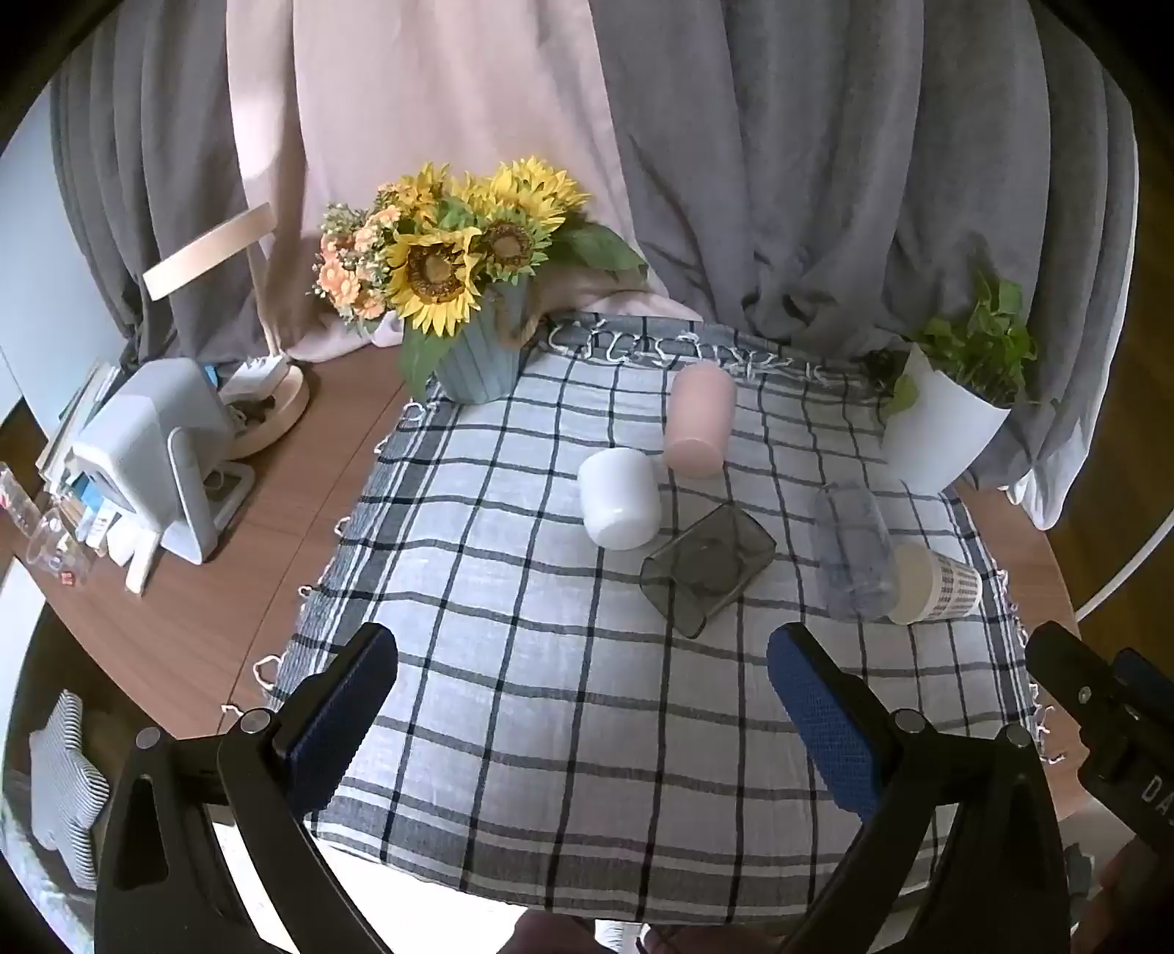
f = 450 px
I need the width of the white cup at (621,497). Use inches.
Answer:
about 2.5 in
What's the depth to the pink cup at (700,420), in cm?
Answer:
about 40.9 cm
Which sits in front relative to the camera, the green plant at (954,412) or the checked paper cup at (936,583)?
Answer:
the checked paper cup
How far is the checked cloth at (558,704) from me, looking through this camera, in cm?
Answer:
about 29.7 cm
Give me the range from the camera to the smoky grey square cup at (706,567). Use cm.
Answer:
about 35.1 cm
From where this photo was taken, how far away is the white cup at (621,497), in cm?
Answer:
about 34.8 cm
